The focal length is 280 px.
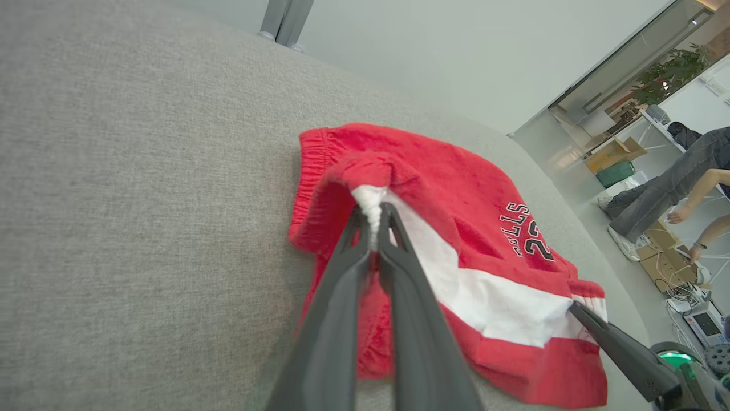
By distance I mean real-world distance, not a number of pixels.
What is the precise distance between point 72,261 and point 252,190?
0.085 m

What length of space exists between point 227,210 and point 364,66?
62.5cm

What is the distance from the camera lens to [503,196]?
26.7cm

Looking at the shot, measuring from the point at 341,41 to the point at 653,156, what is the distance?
371.1cm

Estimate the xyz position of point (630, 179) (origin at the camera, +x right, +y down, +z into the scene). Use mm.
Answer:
(2702, -170, 2732)

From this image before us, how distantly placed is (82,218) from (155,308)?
0.169 feet

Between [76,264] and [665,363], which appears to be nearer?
[76,264]

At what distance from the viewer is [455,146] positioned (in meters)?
0.255

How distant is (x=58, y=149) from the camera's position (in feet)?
0.406

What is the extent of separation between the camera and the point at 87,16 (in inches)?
7.06

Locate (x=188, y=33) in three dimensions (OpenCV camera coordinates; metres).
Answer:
(-0.148, -0.136, 0.225)

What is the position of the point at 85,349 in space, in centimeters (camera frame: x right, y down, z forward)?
(-10.3, 5.6, 9.5)

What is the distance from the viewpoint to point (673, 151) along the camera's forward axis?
103.47 inches

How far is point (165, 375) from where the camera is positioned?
10.4 centimetres

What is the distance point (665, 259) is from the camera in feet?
6.335

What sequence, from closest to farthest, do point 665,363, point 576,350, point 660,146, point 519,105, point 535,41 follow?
1. point 665,363
2. point 576,350
3. point 535,41
4. point 519,105
5. point 660,146

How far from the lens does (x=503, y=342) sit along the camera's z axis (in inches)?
7.24

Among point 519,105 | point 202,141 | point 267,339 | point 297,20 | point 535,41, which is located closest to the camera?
point 267,339

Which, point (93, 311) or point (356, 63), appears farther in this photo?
point (356, 63)

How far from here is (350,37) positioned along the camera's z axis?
23.97 inches

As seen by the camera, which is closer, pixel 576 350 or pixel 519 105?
pixel 576 350

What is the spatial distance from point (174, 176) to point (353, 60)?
60.3 centimetres

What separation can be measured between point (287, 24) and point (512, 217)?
0.551m
